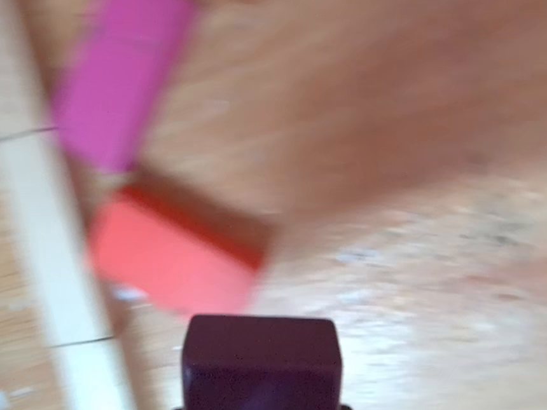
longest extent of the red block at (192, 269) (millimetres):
62
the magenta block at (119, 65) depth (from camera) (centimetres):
14.3
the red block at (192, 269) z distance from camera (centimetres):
15.0
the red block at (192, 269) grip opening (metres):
0.032
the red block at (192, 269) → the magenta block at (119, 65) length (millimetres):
69
